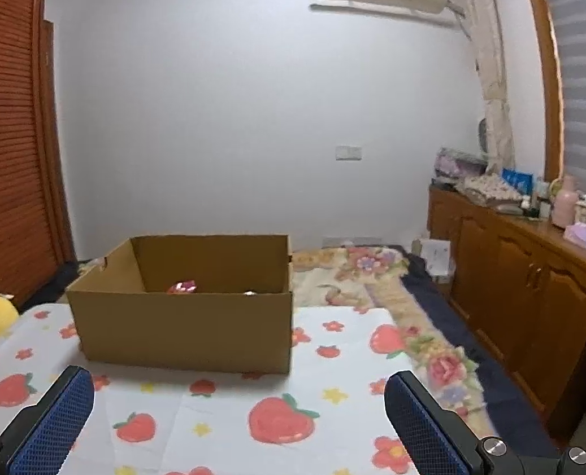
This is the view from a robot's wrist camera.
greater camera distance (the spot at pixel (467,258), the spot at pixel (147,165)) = spot at pixel (147,165)
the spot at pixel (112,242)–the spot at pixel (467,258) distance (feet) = 7.8
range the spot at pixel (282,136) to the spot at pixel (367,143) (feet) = 1.8
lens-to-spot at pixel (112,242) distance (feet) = 7.5
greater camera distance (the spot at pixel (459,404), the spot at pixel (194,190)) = spot at pixel (194,190)
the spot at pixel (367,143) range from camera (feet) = 7.3
